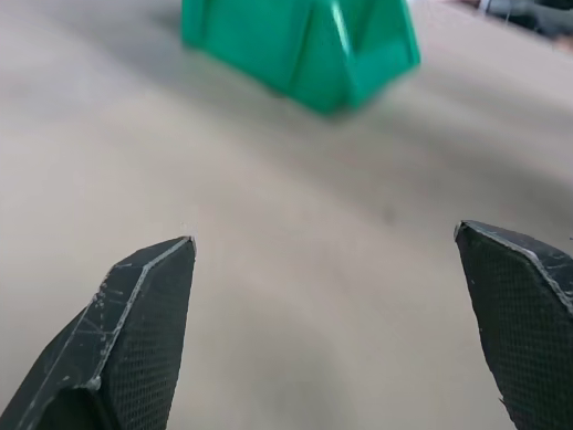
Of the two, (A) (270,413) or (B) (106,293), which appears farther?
(A) (270,413)

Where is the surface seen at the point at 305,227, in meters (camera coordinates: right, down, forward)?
(0.009, 0.006, 0.202)

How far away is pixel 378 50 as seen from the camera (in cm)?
30.7

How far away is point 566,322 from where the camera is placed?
0.207 ft

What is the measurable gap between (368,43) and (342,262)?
0.227 meters

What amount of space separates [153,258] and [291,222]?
0.126m

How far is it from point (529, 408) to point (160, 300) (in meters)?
0.066

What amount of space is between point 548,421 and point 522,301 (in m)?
0.019

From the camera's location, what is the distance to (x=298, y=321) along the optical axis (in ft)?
0.501

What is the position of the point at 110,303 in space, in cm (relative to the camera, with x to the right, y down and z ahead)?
(-2.7, 1.4, 6.7)

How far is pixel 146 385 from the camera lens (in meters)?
0.070

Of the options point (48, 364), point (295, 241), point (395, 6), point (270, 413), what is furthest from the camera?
point (395, 6)

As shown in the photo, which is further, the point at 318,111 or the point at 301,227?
the point at 318,111

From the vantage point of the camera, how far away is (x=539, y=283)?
0.226 ft

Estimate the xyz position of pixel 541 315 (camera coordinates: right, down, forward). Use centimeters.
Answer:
(4.1, 1.6, 6.9)

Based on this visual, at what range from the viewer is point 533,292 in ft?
0.230

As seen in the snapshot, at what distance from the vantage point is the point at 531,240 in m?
0.077

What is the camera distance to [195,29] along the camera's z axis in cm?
31.9

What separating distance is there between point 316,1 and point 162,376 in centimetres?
23.3

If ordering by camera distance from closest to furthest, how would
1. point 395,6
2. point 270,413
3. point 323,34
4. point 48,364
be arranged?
point 48,364 < point 270,413 < point 323,34 < point 395,6

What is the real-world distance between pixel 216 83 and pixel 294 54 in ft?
0.194

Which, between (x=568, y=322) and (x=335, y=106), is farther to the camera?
(x=335, y=106)

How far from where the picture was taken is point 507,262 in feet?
0.254
